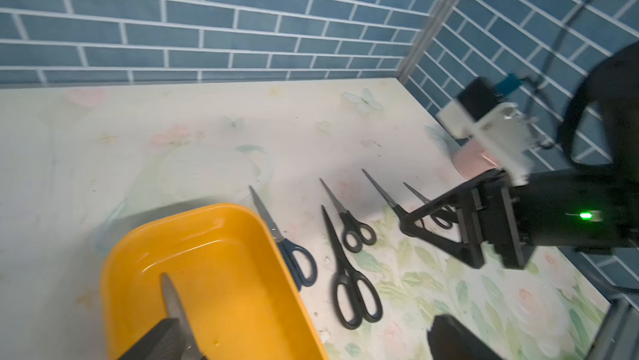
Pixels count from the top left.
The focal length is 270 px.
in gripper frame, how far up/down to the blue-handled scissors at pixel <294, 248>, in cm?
18.0 centimeters down.
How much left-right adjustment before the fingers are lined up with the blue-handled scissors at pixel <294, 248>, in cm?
1.7 centimeters left.
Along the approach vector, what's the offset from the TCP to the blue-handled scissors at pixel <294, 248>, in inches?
8.9 inches.
